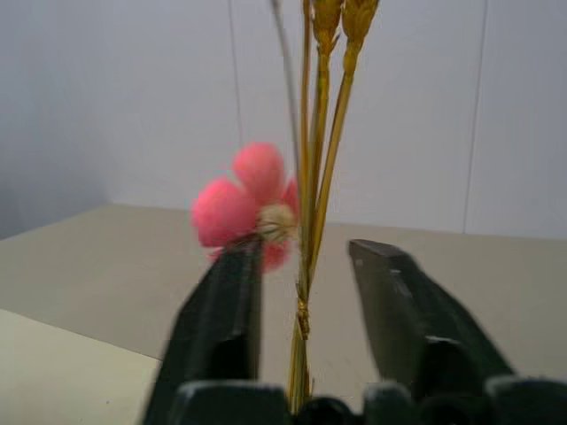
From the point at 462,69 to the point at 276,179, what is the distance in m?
0.535

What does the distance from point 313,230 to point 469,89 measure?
1.797 ft

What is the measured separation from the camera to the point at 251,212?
4.48 inches

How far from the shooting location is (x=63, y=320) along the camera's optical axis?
0.437 m

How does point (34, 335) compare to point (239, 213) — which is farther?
point (34, 335)

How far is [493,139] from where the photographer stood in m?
0.532

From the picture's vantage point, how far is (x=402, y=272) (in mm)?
74

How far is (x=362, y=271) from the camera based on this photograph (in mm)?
93

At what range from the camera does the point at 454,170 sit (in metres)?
0.565

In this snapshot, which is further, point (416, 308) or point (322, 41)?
point (322, 41)

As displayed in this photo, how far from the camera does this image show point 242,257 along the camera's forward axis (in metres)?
0.078

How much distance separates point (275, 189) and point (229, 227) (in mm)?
21

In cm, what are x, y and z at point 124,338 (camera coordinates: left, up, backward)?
(17.6, -14.4, -39.5)

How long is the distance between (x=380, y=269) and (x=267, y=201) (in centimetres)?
4.9

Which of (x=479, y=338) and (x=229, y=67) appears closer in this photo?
(x=479, y=338)

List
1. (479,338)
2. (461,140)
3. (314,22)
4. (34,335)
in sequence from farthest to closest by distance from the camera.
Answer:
1. (461,140)
2. (34,335)
3. (314,22)
4. (479,338)

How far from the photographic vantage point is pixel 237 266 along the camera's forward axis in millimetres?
74

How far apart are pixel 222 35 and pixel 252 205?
25.30 inches

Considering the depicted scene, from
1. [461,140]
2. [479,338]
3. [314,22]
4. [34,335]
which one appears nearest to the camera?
[479,338]

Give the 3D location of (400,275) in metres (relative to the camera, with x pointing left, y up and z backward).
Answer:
(-0.026, -0.013, -0.073)

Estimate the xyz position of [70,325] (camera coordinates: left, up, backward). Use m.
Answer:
(0.257, -0.140, -0.426)

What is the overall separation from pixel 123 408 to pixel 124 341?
10.6cm

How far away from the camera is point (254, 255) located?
0.081 meters
